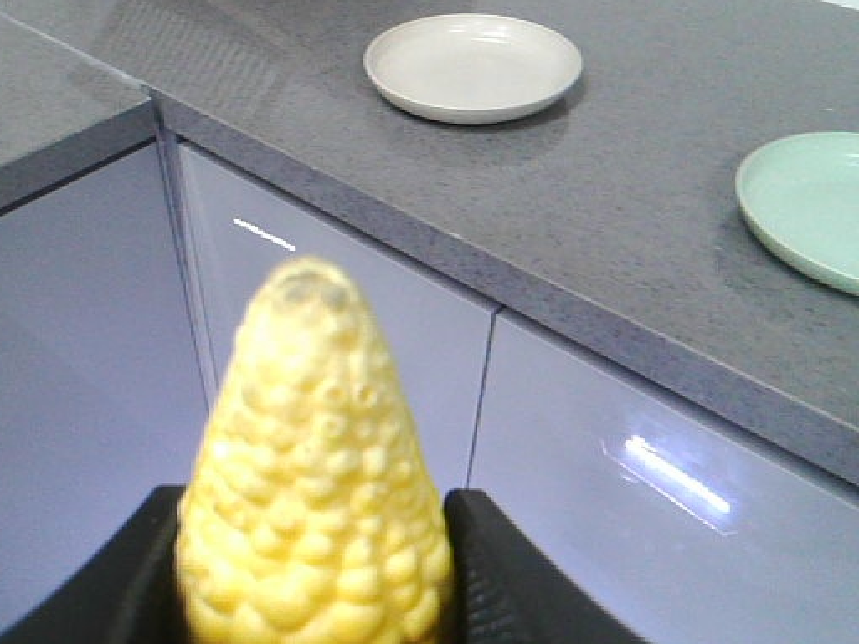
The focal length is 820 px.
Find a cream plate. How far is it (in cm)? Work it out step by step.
Position in the image: (451, 67)
Edges: (365, 68), (581, 68)
Span in pixels = 581 − 365 = 216 px
Physical span ≈ 20.1 cm
Depth = focal length × physical span / span in pixels = 820 × 20.1 / 216 = 76.3 cm
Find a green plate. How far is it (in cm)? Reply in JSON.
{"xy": [797, 184], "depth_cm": 64.6}
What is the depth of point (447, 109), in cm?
73.1
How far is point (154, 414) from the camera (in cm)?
109.2
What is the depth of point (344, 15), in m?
0.94
